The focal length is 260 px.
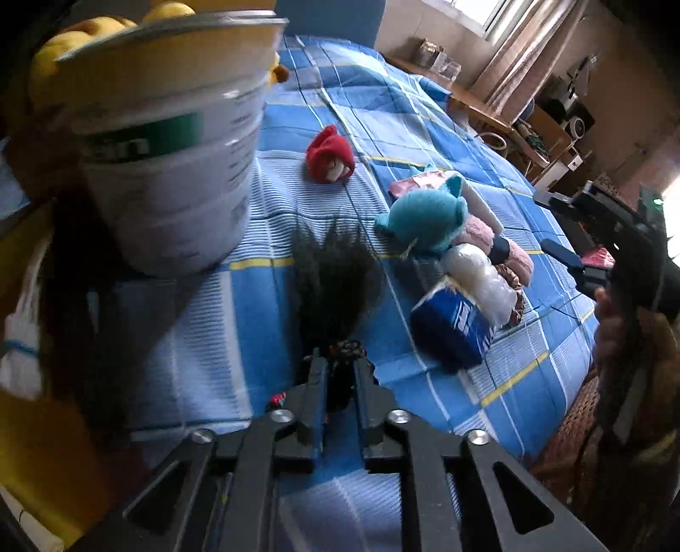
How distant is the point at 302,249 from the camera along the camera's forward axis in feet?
0.657

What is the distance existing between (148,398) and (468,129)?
124.9 cm

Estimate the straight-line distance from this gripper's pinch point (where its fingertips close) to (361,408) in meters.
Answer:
0.051

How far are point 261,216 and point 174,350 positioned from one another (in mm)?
132

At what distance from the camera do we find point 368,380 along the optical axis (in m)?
0.098

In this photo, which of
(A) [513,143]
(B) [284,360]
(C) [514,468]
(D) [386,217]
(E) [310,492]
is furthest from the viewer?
(A) [513,143]

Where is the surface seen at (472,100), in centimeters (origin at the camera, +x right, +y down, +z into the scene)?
(61.2, -88.2, 80.6)

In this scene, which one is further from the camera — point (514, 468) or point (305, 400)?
point (305, 400)

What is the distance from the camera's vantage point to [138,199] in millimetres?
97

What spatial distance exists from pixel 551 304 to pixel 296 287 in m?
0.375

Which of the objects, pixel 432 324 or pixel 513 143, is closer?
pixel 432 324

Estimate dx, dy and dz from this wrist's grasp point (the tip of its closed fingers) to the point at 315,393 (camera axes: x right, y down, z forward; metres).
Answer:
(-0.007, 0.000, -0.043)

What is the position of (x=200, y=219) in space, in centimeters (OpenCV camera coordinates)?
(-8.2, -4.6, 13.6)

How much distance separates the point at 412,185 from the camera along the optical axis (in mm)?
261

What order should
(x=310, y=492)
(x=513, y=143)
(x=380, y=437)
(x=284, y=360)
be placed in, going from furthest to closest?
1. (x=513, y=143)
2. (x=284, y=360)
3. (x=310, y=492)
4. (x=380, y=437)

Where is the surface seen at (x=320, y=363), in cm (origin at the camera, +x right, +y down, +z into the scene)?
(-0.7, 3.0, 11.4)

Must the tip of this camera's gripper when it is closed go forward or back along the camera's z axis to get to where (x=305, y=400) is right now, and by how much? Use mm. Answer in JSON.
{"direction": "back", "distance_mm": 47}

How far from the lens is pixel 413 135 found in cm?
37.9

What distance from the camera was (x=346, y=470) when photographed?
0.138 meters

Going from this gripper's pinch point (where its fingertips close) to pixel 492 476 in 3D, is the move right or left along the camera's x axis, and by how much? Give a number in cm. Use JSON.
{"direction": "right", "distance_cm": 3.8}

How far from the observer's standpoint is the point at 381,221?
0.244 meters

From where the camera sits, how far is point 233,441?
0.064 metres

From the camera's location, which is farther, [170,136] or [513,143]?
[513,143]

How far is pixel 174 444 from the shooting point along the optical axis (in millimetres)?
113

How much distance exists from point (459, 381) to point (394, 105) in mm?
475

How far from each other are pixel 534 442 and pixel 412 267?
0.780 feet

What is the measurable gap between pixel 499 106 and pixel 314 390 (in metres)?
1.710
